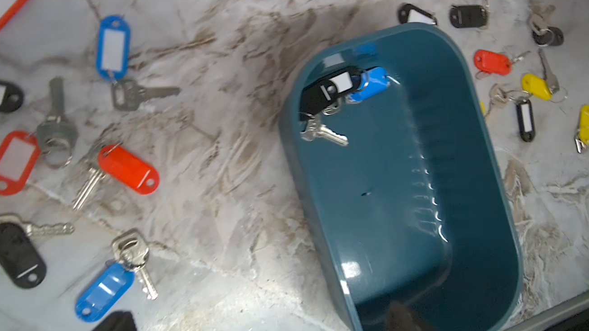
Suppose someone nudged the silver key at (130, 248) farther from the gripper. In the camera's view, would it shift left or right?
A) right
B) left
B

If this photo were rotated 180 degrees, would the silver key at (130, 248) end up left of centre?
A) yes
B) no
B

